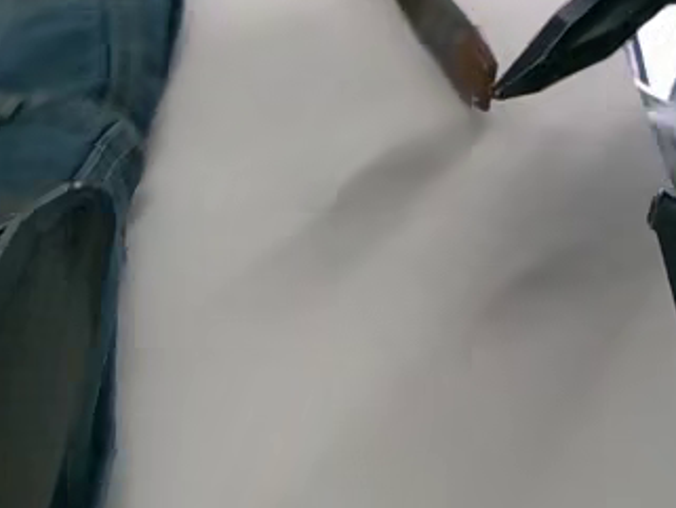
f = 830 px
Question: What's the range from the camera to point (24, 15) (centimeters)? Leave out the unit.
Answer: 32.9

Question: What's the as-the-crow-flies distance from point (24, 331) to point (24, 15) (centimeters)? Leave out the unit.
Answer: 29.4

Question: Between point (466, 98) and point (628, 173), how far is it (centimeters)? Leave out the unit.
Answer: 8.0

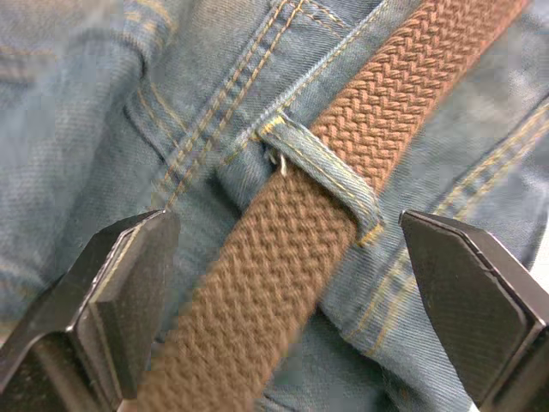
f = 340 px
Question: What's the range from the camera to point (262, 147) (centimeters)? Leave out the unit.
Answer: 11.0

Question: What's the as-the-crow-flies distance from point (424, 269) to point (363, 32) (centimeters)? Leave out the unit.
Answer: 9.9

Question: Between point (329, 128) and point (446, 316), how far is it (centimeters)? Leave out the unit.
Answer: 6.4

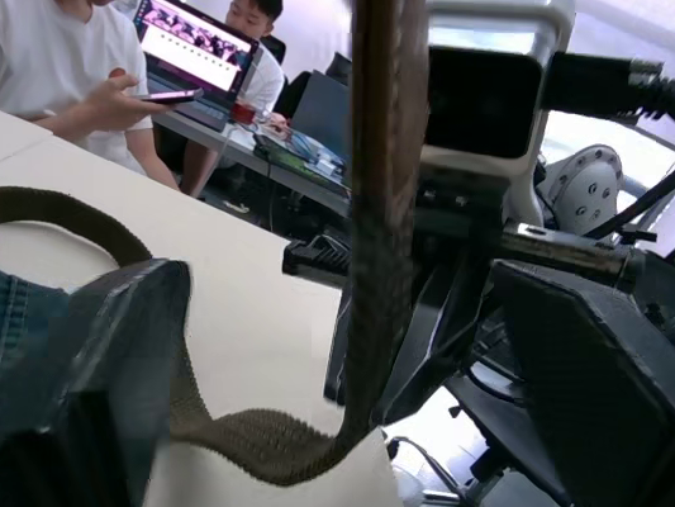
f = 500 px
Question: What's the range from the camera to point (550, 297) (centimeters)? Leave out the unit.
Answer: 8.4

Question: What's the as-the-crow-flies distance from point (137, 284) to point (550, 297) (centimeters)? Leave out the unit.
Answer: 6.7

Question: Between point (63, 108) and point (56, 218), how far is it (centimeters)? Leave out the unit.
Answer: 60.5

